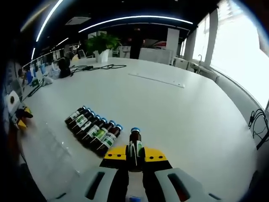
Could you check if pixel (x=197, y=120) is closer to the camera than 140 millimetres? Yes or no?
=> No.
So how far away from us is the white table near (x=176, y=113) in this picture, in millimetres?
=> Around 231 millimetres.
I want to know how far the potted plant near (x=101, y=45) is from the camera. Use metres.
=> Around 0.642 metres.
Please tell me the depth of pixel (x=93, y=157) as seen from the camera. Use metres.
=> Around 0.117 metres.
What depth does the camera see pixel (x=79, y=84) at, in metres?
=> Around 0.336 metres.
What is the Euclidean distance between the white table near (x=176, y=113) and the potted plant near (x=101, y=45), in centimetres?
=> Around 82.4 centimetres.
